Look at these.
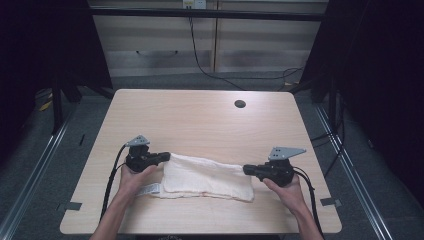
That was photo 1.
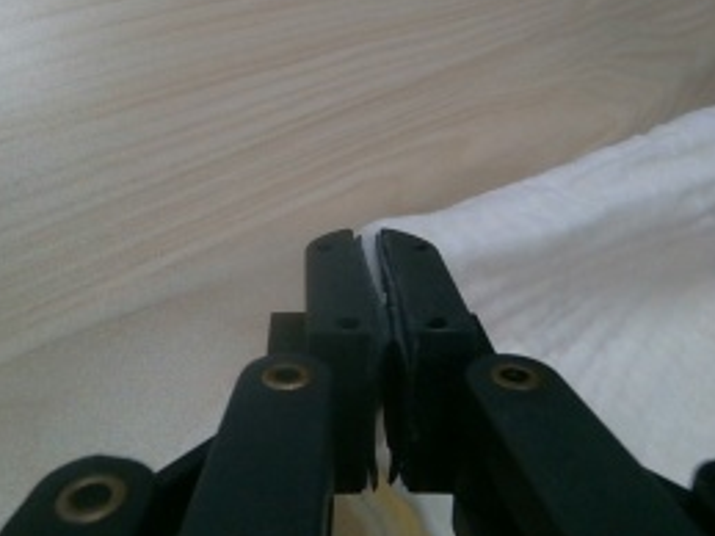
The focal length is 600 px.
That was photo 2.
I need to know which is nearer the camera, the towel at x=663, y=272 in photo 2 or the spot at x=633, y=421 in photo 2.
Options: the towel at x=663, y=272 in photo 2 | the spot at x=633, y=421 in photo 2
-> the spot at x=633, y=421 in photo 2
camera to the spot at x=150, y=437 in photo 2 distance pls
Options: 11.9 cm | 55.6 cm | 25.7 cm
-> 11.9 cm
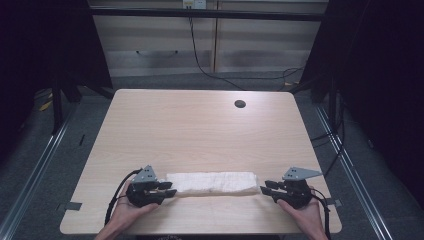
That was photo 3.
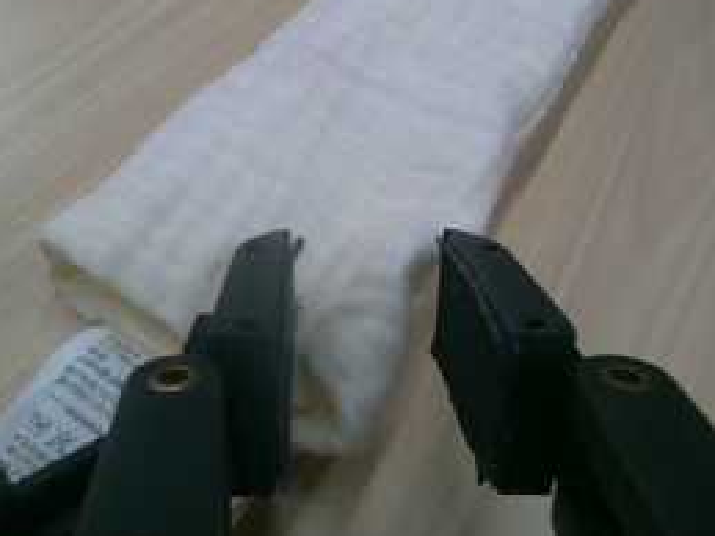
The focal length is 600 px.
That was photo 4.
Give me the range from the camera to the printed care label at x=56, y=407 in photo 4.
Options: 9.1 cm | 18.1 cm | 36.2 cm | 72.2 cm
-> 9.1 cm
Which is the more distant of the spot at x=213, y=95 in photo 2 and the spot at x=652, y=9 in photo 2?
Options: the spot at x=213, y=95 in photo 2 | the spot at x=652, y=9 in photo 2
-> the spot at x=652, y=9 in photo 2
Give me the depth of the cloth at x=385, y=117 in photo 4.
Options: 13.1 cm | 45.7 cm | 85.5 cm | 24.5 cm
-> 13.1 cm
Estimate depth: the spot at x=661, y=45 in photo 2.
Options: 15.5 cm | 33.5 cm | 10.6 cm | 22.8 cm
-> 33.5 cm
